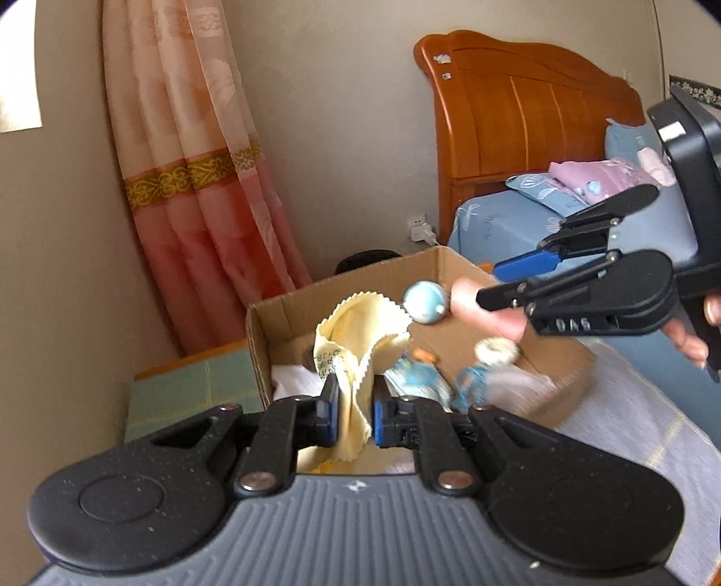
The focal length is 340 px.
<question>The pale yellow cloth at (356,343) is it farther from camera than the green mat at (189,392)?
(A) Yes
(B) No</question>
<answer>B</answer>
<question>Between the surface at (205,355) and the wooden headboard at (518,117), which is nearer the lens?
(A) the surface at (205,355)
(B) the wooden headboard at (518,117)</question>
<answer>A</answer>
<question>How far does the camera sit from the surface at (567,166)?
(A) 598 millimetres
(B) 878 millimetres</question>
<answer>B</answer>
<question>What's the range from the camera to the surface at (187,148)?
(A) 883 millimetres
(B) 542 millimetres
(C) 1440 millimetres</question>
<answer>B</answer>
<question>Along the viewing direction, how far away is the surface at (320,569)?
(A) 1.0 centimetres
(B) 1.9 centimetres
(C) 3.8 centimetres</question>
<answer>C</answer>
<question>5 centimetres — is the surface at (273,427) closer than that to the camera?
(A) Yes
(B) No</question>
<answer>B</answer>
